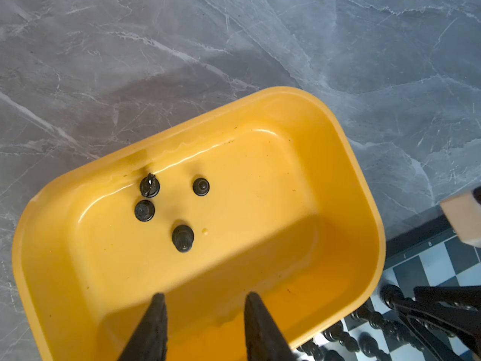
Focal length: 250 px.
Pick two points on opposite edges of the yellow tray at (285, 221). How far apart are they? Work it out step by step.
Actual size ≈ 24.4 cm
Edge pixels: (31, 330), (367, 187)
Apparent size = √((367 − 31)² + (330 − 187)²) = 365 px
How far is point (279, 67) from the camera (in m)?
0.27
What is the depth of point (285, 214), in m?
0.25
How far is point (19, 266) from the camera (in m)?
0.16
